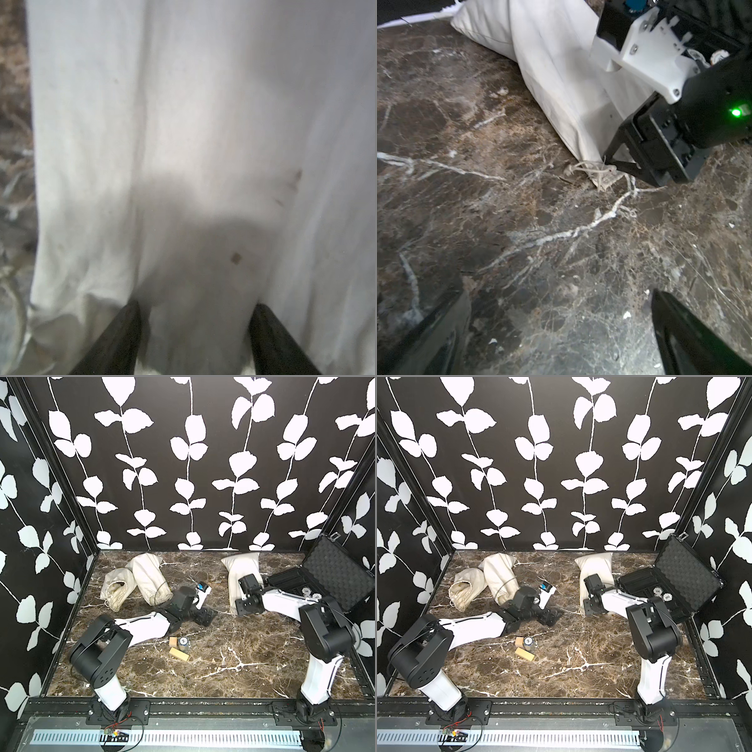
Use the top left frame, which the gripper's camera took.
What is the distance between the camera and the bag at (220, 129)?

About 3.5in.

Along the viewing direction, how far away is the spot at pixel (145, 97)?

About 3.3in.

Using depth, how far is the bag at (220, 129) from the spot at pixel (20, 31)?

About 3.7in.

